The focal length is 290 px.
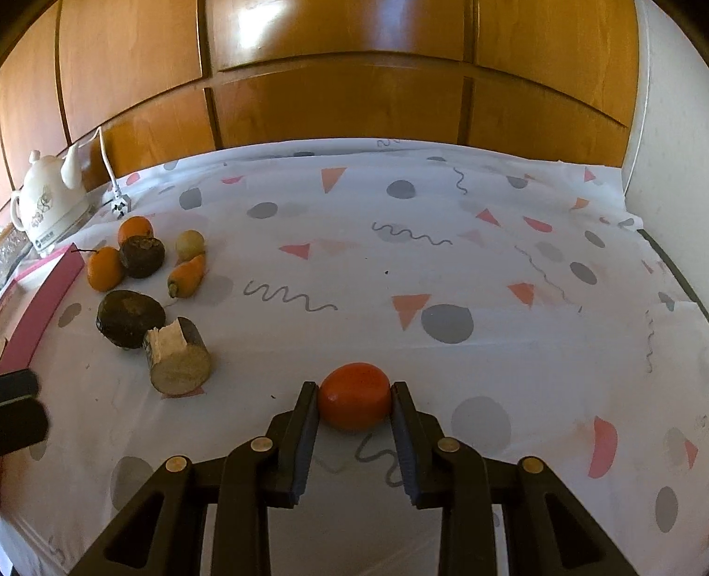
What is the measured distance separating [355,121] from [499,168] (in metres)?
0.220

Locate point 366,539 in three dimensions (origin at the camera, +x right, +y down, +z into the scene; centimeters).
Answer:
(0.5, 9.2, 7.6)

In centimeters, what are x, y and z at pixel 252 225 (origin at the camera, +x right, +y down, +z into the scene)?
(-9.2, -5.8, 24.6)

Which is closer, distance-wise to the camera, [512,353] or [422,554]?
[422,554]

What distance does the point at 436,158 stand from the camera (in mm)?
364

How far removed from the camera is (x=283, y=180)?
0.277 meters

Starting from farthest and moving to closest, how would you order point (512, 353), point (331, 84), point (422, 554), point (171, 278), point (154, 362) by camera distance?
point (331, 84) > point (171, 278) > point (512, 353) > point (154, 362) > point (422, 554)

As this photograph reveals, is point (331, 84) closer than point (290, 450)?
No

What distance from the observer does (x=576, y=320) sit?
0.156 meters

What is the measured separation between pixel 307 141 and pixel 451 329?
1.170 ft

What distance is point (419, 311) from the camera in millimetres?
164

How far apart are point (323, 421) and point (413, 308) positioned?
85mm

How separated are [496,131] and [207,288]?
452mm

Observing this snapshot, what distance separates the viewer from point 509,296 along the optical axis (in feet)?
0.567

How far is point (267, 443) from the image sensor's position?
7.3 cm

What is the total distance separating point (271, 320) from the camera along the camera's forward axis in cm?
16.1

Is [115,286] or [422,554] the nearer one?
[422,554]

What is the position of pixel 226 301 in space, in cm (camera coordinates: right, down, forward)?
(-8.3, 0.7, 17.4)

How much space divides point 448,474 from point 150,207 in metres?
0.387

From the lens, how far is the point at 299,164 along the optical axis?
13.67 inches

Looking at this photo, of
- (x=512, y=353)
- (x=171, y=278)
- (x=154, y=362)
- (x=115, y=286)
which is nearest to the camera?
(x=154, y=362)

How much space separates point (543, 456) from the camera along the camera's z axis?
94 millimetres

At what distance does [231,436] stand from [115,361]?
0.103 metres
